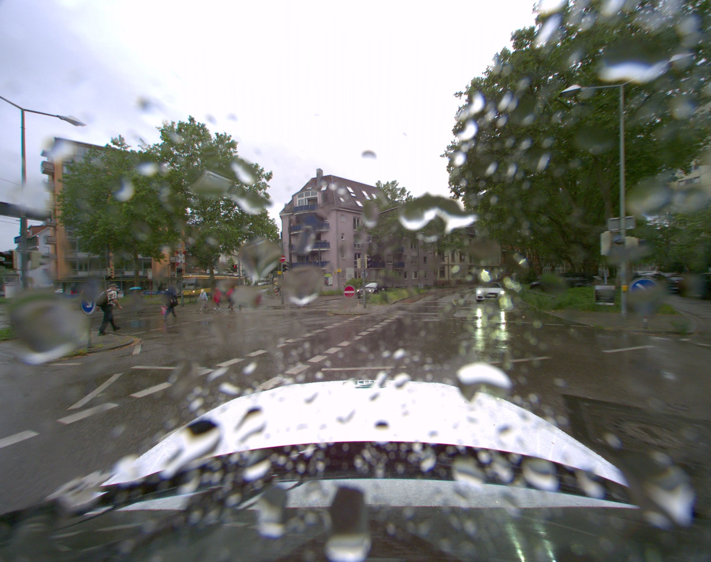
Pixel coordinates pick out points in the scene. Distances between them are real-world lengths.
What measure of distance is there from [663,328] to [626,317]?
759 mm

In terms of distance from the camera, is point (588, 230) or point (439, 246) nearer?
point (588, 230)

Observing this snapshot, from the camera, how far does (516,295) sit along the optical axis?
20.5 meters

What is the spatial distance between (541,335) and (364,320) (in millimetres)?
7426

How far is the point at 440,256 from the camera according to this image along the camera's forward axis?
55031 millimetres

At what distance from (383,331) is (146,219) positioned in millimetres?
17921

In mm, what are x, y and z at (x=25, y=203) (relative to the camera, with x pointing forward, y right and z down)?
(9845, -12402, -2779)

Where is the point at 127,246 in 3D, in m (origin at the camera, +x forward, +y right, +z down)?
(32.52, -28.42, -3.97)

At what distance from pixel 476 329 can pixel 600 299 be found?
7.79m

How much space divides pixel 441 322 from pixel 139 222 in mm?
21060

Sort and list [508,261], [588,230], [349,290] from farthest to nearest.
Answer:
[508,261] → [588,230] → [349,290]

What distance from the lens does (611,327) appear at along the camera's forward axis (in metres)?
8.07

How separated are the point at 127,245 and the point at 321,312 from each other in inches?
1324

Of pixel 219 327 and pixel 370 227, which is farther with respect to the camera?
pixel 370 227

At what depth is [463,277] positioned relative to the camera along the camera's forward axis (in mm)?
60399

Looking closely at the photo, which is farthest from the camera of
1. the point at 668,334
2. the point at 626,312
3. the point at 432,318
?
the point at 432,318

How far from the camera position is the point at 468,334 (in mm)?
7582

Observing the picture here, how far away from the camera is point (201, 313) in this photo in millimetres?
16485

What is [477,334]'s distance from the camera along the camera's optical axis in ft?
24.6

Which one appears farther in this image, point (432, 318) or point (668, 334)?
point (432, 318)

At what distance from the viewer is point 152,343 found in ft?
23.5

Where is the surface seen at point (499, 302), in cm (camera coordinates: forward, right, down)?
(1719, 898, 147)

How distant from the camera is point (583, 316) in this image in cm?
847
